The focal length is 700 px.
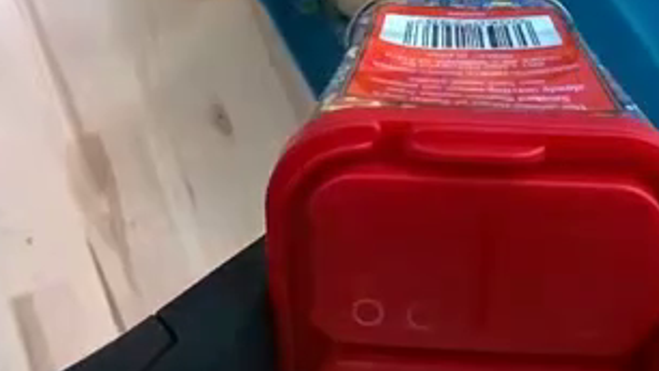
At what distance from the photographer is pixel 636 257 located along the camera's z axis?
2.84 inches

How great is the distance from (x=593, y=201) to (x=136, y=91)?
0.339 metres

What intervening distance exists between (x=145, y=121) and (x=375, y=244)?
0.320 meters

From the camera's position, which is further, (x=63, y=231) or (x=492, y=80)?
(x=63, y=231)

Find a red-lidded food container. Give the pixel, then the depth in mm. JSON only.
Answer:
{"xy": [472, 190], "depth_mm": 71}

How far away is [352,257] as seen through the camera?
2.98 inches

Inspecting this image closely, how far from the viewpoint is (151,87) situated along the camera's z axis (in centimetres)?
38.0

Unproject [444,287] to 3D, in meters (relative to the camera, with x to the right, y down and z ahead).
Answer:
(0.013, 0.011, 0.076)

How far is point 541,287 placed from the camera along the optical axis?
75 mm

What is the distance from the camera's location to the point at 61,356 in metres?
0.351

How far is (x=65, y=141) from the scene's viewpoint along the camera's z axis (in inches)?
14.85

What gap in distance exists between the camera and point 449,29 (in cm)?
10.4

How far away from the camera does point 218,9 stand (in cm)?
38.8

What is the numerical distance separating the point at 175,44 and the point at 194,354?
337 millimetres

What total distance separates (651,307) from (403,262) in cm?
2.8

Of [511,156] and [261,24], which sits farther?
[261,24]

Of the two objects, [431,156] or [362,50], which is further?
[362,50]

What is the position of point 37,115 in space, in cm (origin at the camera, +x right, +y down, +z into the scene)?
(-15.1, -3.7, 38.2)
